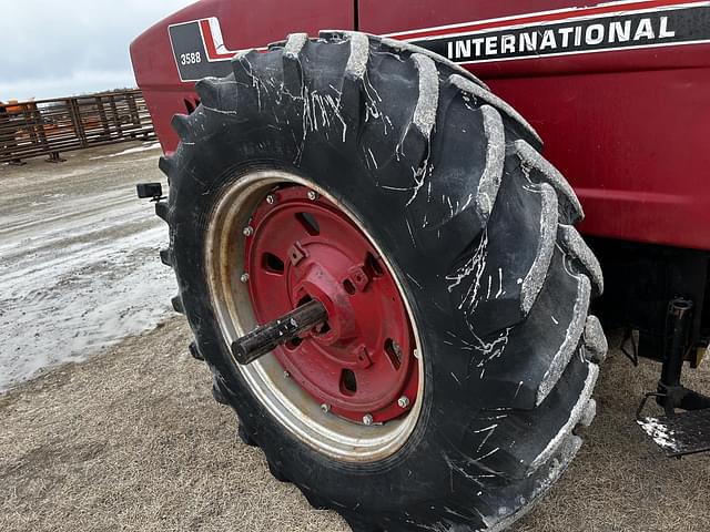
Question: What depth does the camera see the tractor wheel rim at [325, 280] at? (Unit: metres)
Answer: Around 2.78 m

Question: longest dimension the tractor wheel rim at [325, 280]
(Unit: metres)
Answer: Around 0.99 m

